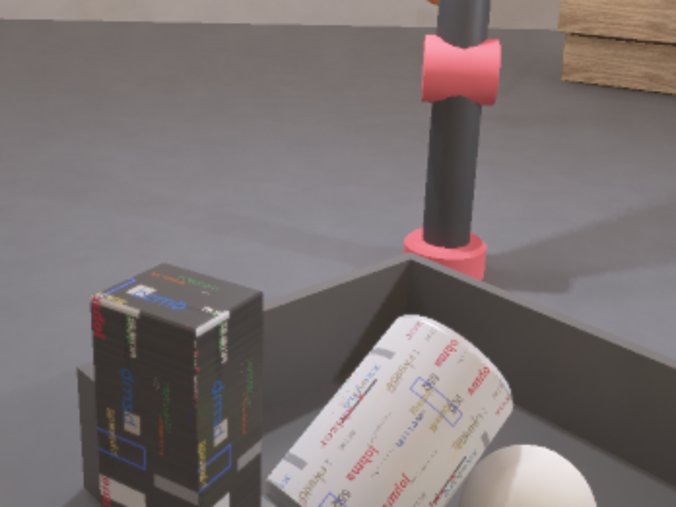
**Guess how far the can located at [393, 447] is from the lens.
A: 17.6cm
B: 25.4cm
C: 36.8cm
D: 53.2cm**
C

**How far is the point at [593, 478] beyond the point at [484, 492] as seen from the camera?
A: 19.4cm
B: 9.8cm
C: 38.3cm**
B

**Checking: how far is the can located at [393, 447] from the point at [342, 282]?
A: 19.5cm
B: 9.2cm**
A

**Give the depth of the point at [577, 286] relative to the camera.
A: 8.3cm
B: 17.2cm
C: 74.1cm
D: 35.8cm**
C

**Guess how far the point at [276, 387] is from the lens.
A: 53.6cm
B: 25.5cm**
A

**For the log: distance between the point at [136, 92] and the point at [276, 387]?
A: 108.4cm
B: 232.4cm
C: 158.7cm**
A

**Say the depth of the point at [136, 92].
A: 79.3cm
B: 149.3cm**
B

